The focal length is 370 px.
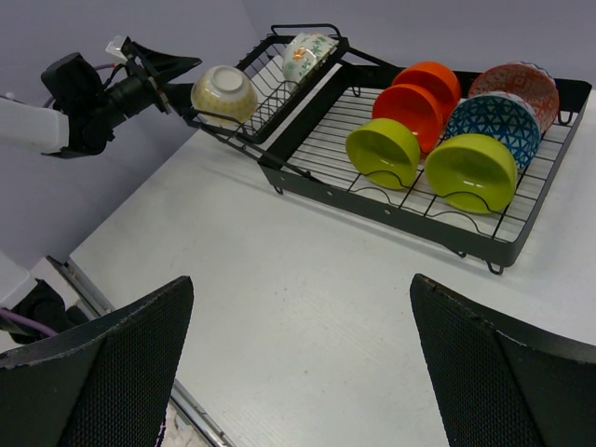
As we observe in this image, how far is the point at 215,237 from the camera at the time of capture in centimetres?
63.0

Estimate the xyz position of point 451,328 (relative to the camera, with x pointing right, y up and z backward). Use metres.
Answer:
(0.043, -0.029, -0.108)

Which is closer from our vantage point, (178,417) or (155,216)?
(178,417)

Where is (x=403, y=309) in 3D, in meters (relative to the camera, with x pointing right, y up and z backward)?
(0.120, -0.098, -0.446)

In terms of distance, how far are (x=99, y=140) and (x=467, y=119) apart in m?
0.54

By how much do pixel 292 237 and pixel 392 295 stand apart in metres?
0.18

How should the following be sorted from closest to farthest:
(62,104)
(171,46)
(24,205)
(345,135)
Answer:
1. (62,104)
2. (345,135)
3. (24,205)
4. (171,46)

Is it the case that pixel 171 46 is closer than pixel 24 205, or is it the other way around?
pixel 24 205

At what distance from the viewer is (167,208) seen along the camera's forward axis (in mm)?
728

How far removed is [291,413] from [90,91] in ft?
1.74

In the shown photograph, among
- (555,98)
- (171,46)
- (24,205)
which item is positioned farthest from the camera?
(171,46)

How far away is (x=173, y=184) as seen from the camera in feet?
2.51

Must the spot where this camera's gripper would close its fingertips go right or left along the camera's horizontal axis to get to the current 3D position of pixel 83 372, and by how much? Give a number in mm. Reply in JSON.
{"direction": "left", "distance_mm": 44}

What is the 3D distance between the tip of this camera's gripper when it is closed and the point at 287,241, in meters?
0.42

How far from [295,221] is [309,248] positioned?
0.199 feet

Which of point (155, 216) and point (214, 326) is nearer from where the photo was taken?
point (214, 326)

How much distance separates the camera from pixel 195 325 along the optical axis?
1.773ft

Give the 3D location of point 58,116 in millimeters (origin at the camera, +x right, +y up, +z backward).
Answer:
(-355, 162, -519)

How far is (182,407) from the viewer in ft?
1.54

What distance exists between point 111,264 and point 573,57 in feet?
2.80

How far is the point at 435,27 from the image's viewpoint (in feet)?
2.13

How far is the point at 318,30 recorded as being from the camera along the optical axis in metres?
0.82

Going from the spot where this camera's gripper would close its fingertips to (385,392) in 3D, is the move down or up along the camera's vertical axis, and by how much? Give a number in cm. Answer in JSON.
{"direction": "down", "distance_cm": 16.1}

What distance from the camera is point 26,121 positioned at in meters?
0.49

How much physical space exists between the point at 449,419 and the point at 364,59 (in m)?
0.65

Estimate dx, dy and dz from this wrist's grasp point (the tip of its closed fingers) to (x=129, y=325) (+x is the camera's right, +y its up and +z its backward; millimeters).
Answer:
(-44, -7, 55)

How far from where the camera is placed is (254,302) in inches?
20.75
